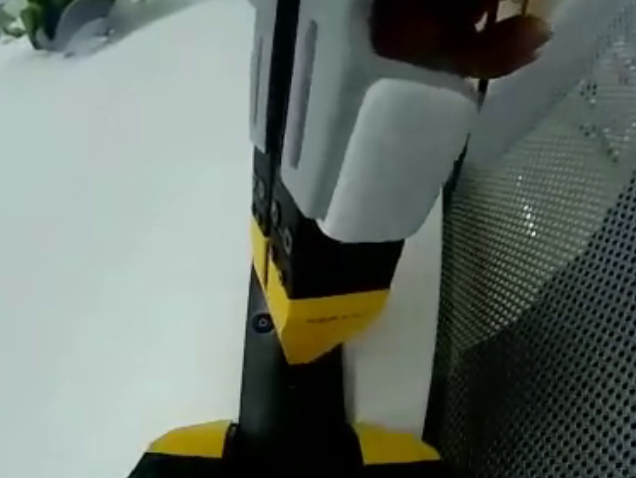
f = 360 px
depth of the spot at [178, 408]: 12.6 centimetres.
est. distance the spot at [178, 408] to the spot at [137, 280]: 7.0 centimetres.
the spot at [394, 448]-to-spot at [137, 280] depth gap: 7.6 centimetres.
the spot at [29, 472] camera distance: 9.4 centimetres.
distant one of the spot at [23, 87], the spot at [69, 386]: The spot at [23, 87].
